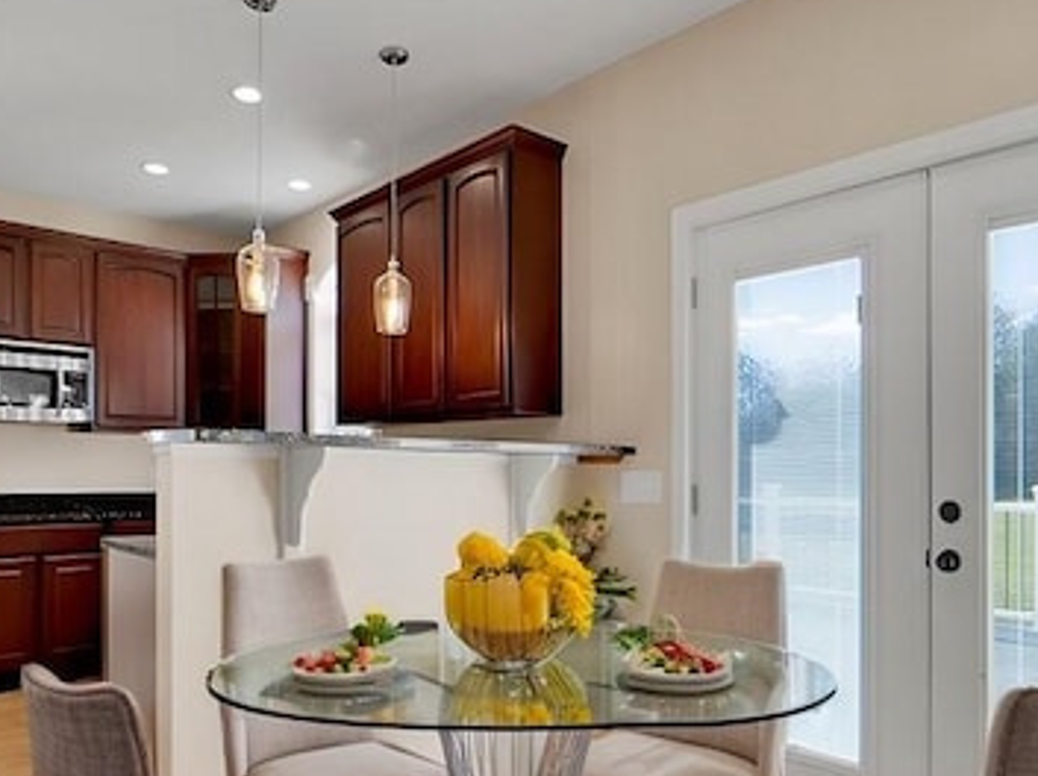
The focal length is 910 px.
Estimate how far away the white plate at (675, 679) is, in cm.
159.1
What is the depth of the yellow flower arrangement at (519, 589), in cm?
163.8
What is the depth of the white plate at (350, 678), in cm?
157.1
